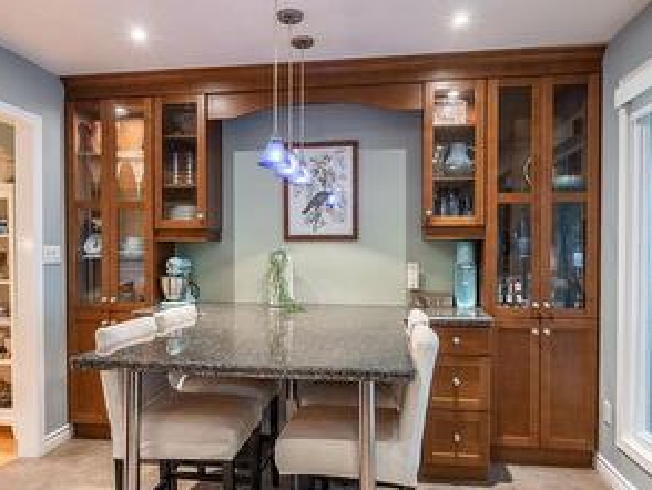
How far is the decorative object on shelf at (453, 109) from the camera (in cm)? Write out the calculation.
Edges: (451, 88), (451, 125)
True size ≈ 23.4 cm
Apparent size = 125 − 88 = 37 px
Focal length ≈ 520 px
Distance = focal length × true size / apparent size = 520 × 23.4 / 37 = 328.9 cm
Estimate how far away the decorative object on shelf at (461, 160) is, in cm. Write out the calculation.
Edges: (459, 140), (459, 176)
True size ≈ 22.6 cm
Apparent size = 176 − 140 = 36 px
Distance = focal length × true size / apparent size = 520 × 22.6 / 36 = 326.4 cm
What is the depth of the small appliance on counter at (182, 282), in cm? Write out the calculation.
Edges: (179, 253), (179, 304)
True size ≈ 35.2 cm
Apparent size = 304 − 253 = 51 px
Distance = focal length × true size / apparent size = 520 × 35.2 / 51 = 358.9 cm
